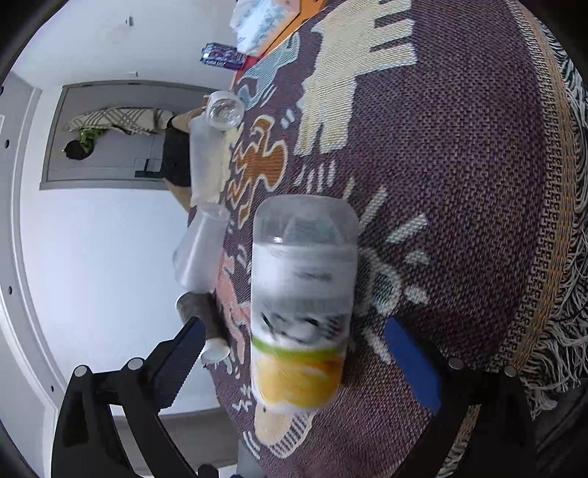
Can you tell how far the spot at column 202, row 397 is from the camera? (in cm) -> Approximately 223.8 centimetres.
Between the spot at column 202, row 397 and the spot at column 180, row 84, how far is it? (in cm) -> ~332.1 centimetres
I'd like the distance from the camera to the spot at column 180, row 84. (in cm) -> Somewhere near 127.8 centimetres.
